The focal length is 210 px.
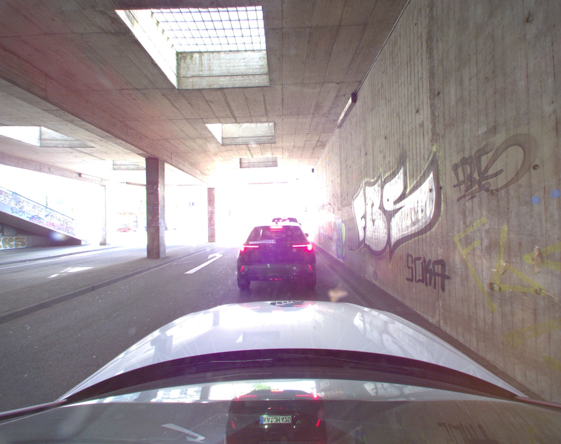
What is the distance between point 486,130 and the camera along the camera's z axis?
6.87 ft

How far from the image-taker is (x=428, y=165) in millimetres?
2929

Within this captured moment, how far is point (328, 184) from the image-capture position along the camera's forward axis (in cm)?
948

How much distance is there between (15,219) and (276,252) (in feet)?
56.4

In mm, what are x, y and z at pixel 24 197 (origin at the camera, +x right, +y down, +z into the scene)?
(-15242, -1345, 12328)

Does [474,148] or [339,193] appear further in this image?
[339,193]

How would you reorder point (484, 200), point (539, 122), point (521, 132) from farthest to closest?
point (484, 200) → point (521, 132) → point (539, 122)

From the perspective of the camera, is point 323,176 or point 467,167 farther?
point 323,176

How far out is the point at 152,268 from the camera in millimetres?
7001

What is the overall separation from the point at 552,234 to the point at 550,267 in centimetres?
25

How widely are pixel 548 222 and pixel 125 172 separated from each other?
17.0 metres

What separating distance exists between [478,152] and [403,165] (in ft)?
4.60

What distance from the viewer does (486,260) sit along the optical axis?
213 cm

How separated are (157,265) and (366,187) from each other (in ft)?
23.7

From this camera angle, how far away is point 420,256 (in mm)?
3166

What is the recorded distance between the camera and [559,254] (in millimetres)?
1573

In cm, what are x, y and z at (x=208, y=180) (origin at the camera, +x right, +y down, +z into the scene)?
(-519, -273, 1439)

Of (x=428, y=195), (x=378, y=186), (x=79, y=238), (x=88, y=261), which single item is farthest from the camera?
(x=79, y=238)

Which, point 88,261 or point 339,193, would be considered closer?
point 339,193

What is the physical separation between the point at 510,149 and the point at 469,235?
2.95 ft

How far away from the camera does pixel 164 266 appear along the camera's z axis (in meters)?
7.44

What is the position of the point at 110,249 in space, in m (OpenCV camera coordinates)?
(-11.79, 1.91, 14.23)

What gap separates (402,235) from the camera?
364 centimetres
